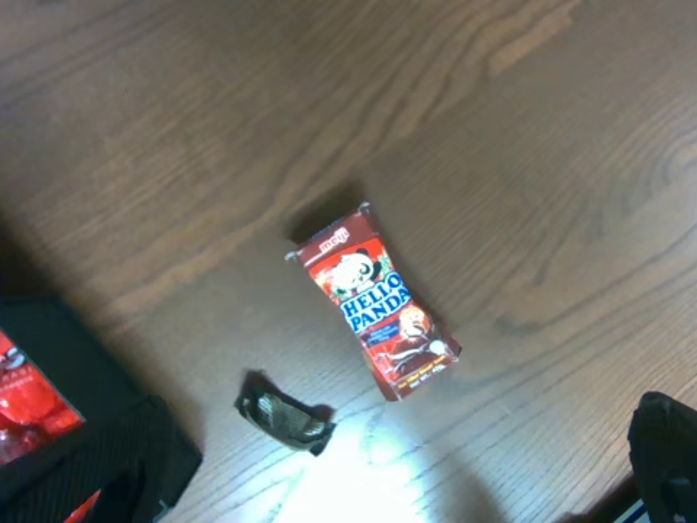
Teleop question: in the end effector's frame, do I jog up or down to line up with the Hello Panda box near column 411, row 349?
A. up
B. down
B.
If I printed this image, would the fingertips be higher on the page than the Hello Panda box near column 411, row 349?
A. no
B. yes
A.
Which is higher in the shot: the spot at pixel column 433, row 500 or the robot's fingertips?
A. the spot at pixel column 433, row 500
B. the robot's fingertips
B.
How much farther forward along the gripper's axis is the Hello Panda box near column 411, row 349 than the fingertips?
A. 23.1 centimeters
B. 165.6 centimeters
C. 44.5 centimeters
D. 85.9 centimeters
A.
